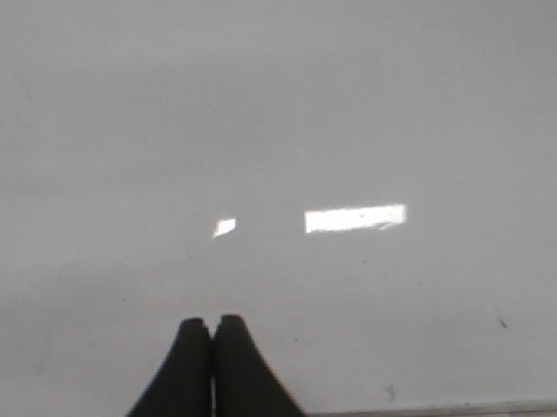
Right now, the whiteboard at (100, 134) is 3.9 in from the gripper tips.
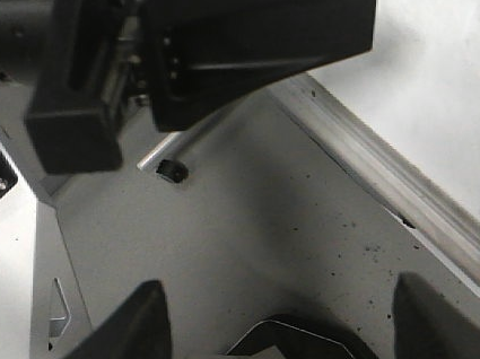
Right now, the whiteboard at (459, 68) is 4.6 in from the gripper tips.
